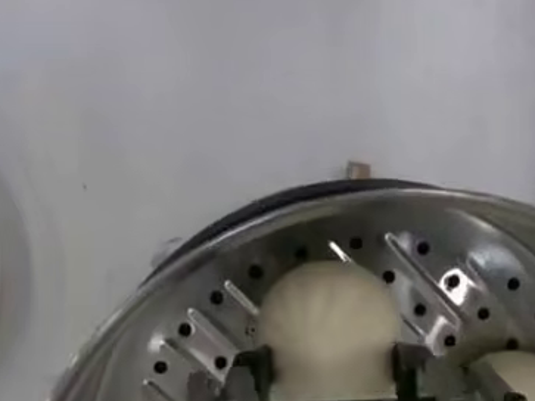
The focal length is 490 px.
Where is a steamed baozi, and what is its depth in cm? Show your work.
Position in the image: (326, 311)
Edge pixels: (259, 335), (400, 327)
Apparent span = sqrt((400 - 259)^2 + (335 - 327)^2) = 141 px
Physical span: about 6.7 cm
Depth = focal length * physical span / apparent span = 490 * 6.7 / 141 = 23.3 cm
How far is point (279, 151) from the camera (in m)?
0.39
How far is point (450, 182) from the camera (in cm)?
40.6
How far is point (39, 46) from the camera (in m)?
0.35
